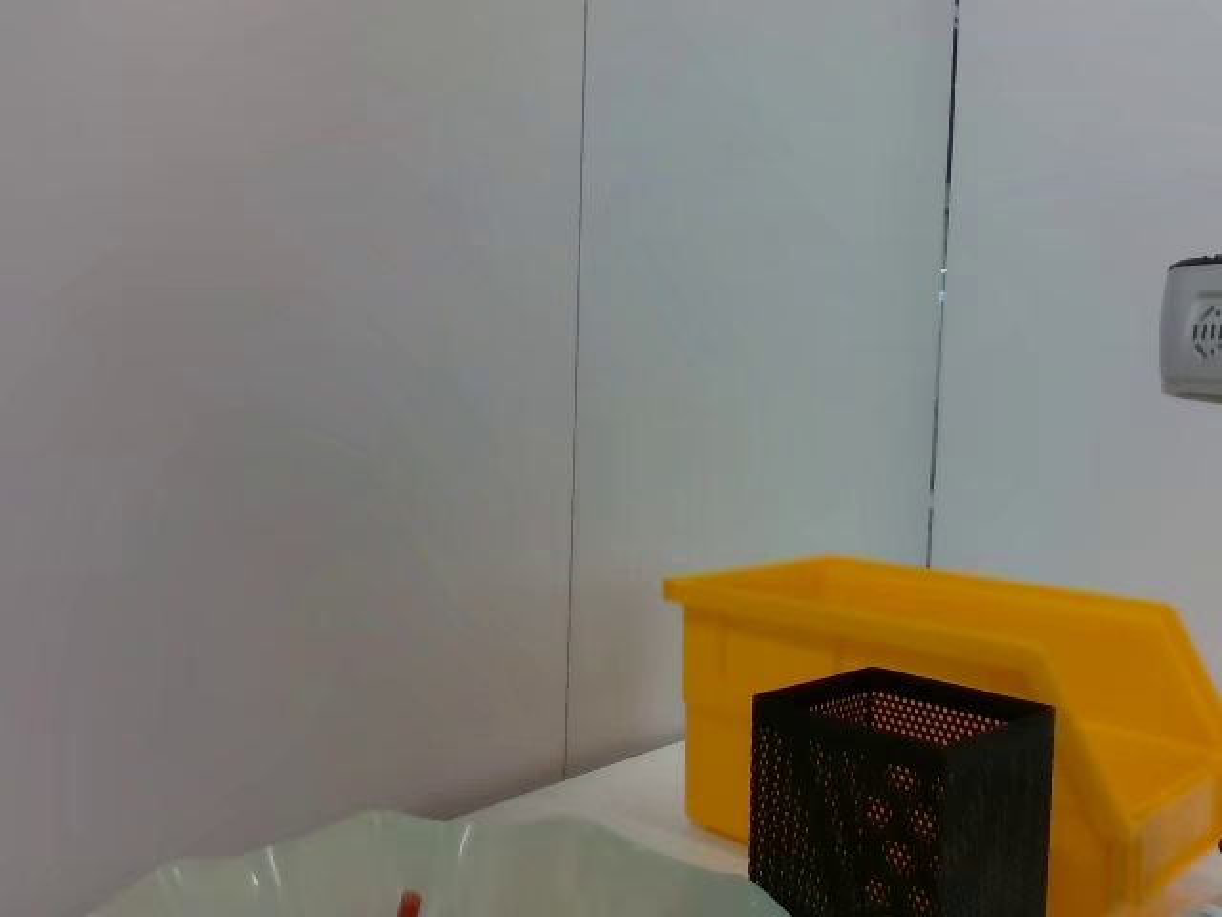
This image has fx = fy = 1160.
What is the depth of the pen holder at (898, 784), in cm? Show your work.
True size ≈ 9.7 cm
Edges: (751, 792), (1051, 792)
Size in the image = 1051 − 751 = 300 px
Distance from the camera = focal length × true size ÷ size in the image = 1160 × 9.7 ÷ 300 = 37.5 cm
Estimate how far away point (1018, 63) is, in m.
0.882
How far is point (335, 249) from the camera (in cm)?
52.6
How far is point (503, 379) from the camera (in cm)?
60.4
